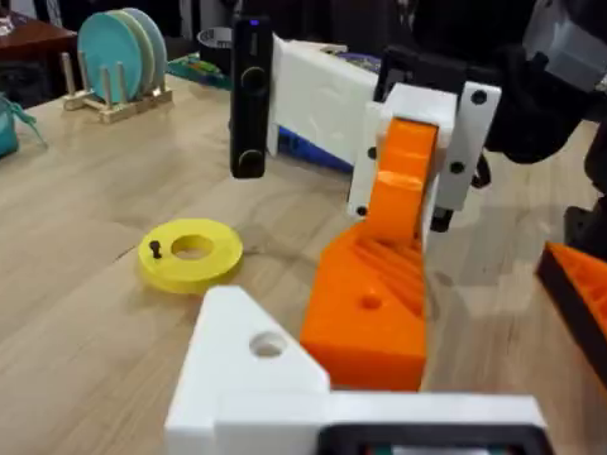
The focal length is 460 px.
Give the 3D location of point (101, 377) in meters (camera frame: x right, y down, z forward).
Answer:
(-0.136, 0.101, 0.317)

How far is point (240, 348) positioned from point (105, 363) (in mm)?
237

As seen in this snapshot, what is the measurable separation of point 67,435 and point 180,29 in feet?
8.030

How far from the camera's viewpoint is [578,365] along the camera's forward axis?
358 millimetres

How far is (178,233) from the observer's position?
42.9 centimetres

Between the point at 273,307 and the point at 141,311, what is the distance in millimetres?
104

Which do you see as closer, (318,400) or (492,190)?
(318,400)

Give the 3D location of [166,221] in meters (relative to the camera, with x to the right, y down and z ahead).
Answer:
(-0.136, -0.006, 0.468)

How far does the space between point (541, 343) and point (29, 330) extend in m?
0.399

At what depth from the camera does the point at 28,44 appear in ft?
4.048

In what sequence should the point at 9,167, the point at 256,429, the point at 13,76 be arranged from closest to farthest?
the point at 256,429 < the point at 9,167 < the point at 13,76

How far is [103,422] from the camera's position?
291 millimetres

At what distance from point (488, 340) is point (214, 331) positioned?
0.305m

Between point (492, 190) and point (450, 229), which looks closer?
point (450, 229)

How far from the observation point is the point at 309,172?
57.7 cm

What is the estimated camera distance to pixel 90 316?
360 millimetres

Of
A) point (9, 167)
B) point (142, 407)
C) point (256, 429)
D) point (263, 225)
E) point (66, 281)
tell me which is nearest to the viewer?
point (256, 429)

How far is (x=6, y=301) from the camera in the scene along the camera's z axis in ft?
1.200

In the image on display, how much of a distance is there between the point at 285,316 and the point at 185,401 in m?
0.257

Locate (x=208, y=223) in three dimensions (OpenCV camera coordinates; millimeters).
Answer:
(-91, -4, 445)

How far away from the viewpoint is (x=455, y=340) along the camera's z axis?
1.210 feet

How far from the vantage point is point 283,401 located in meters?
0.098

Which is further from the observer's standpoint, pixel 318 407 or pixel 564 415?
pixel 564 415
